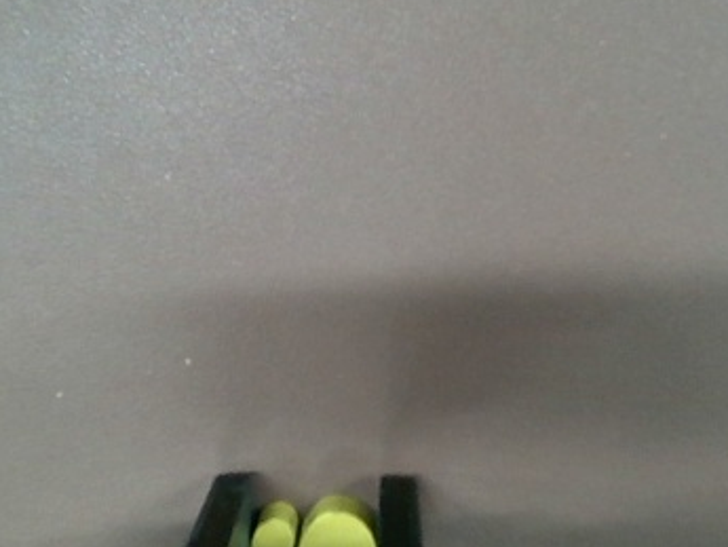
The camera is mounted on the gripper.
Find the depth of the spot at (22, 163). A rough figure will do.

Around 16 cm.

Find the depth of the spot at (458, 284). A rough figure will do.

Around 16 cm.

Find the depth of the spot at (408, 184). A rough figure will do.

Around 16 cm.

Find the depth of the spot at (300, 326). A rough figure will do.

Around 16 cm.

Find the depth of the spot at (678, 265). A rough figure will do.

Around 16 cm.

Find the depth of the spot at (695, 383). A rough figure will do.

Around 16 cm.

